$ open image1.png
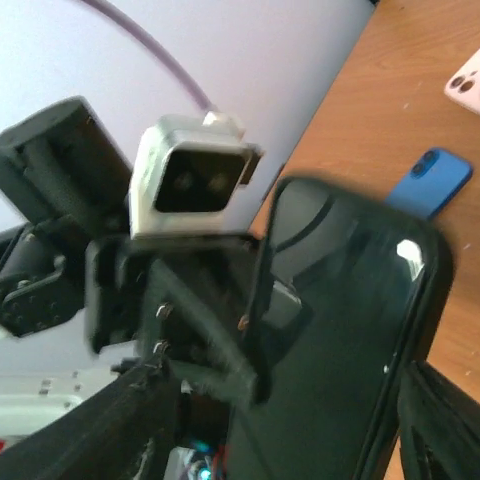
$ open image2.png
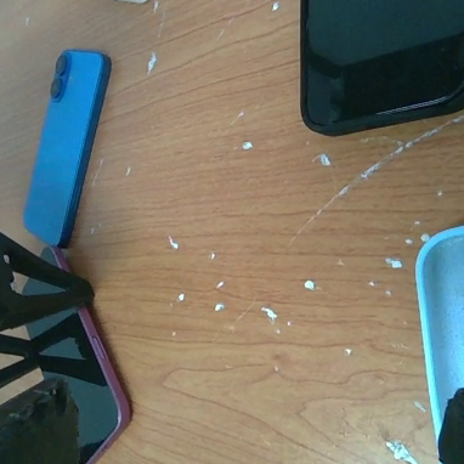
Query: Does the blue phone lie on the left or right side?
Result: left
